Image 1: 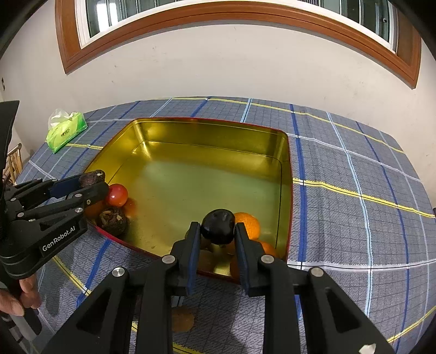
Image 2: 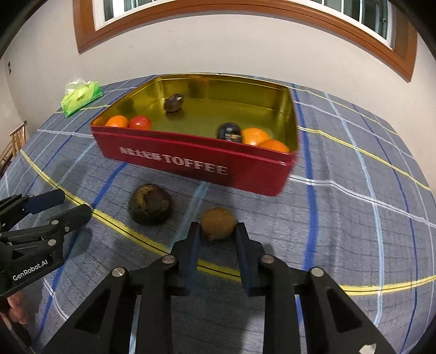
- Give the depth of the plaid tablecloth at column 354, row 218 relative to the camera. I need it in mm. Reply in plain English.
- The camera is 129 millimeters from the plaid tablecloth at column 354, row 218.
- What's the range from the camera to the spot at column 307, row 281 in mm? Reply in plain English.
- Close to 63 millimeters.
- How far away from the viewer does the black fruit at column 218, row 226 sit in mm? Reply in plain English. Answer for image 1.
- Approximately 109 millimeters.
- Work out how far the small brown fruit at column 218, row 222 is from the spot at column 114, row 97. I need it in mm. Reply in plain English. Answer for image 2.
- Roughly 437 millimeters in a straight line.
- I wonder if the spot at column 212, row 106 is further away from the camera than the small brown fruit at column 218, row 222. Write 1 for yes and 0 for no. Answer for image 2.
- 1
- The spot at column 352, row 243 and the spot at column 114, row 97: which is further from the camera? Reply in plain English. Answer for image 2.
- My answer is the spot at column 114, row 97.
